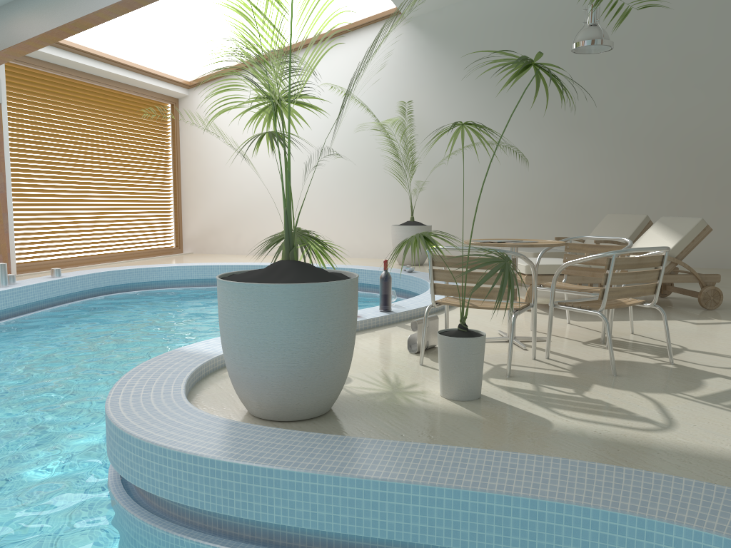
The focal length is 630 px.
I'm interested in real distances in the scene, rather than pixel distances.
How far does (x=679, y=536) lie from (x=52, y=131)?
1007cm

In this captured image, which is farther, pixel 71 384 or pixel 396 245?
pixel 396 245

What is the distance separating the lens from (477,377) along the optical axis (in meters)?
3.17

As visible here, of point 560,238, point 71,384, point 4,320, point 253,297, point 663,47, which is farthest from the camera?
point 663,47

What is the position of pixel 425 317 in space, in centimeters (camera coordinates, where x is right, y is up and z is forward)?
(37, -27, 389)

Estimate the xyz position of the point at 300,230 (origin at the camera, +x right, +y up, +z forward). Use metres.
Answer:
(-0.37, 0.25, 3.62)

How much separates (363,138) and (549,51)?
3420mm

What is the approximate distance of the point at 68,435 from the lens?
3.38m

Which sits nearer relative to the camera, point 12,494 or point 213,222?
point 12,494

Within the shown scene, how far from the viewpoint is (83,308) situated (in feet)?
24.5

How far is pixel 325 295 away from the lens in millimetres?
2712

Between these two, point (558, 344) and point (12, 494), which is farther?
point (558, 344)

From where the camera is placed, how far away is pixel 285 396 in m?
2.76

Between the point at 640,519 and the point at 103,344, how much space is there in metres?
4.84

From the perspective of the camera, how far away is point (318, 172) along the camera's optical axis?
11624 millimetres

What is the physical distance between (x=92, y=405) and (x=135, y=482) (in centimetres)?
161

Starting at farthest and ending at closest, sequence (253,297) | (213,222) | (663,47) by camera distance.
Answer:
(213,222)
(663,47)
(253,297)

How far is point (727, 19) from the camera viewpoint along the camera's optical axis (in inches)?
374

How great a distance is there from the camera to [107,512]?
254 centimetres

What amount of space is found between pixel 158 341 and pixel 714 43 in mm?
9118

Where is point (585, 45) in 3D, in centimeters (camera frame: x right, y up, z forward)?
(269, 280, 774)

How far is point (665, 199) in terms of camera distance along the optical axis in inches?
394

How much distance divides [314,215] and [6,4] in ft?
19.2
